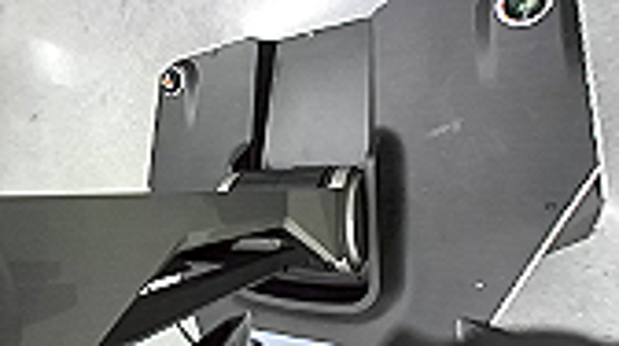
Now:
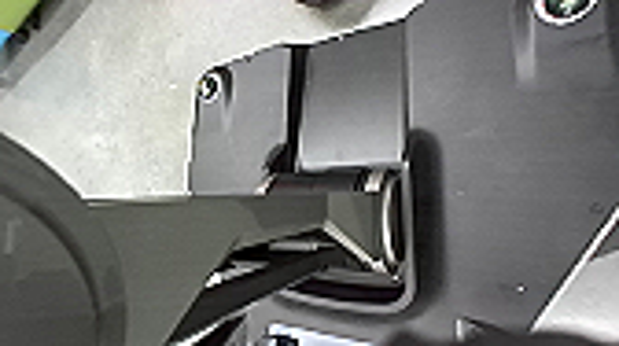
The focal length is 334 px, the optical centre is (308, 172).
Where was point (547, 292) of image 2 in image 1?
[503, 289]
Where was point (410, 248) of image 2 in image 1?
[374, 247]
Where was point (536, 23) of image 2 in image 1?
[495, 25]
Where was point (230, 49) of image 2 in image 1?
[196, 41]
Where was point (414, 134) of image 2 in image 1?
[379, 131]
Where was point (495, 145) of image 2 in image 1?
[457, 144]
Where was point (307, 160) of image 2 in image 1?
[274, 156]
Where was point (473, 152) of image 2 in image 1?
[436, 151]
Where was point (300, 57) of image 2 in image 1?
[267, 53]
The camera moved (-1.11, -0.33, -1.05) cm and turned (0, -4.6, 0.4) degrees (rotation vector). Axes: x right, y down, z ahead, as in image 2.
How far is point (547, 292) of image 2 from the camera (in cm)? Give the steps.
In image 1: (503, 289)
Lens distortion: small
Corrected for the turn = (503, 289) rotated by (0, 4.6, -0.4) degrees = (542, 294)
Disparity in x = 542 - 547 = -5 px, too small to triangulate
Depth ≈ 33.5 cm
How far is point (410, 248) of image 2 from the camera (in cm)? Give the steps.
In image 1: (374, 247)
Lens distortion: small
Corrected for the turn = (374, 247) rotated by (0, 4.6, -0.4) degrees = (403, 248)
Disparity in x = 403 - 410 = -7 px, too small to triangulate
Depth ≈ 37.7 cm
